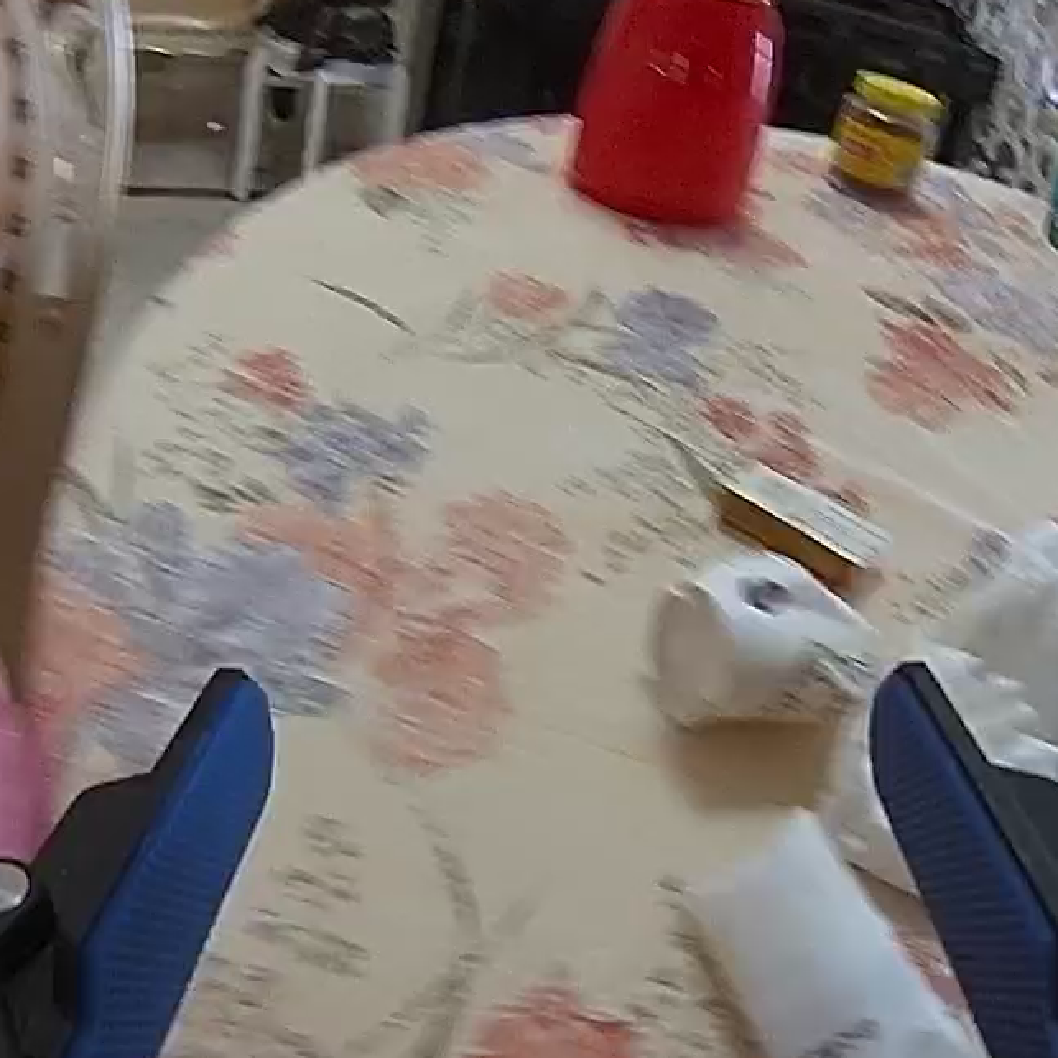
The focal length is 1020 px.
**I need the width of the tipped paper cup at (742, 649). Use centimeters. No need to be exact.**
~7 centimeters

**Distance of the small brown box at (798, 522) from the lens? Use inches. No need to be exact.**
~16 inches

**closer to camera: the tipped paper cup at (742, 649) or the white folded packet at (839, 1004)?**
the white folded packet

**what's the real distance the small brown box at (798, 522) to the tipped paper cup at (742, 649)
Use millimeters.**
~125 millimeters

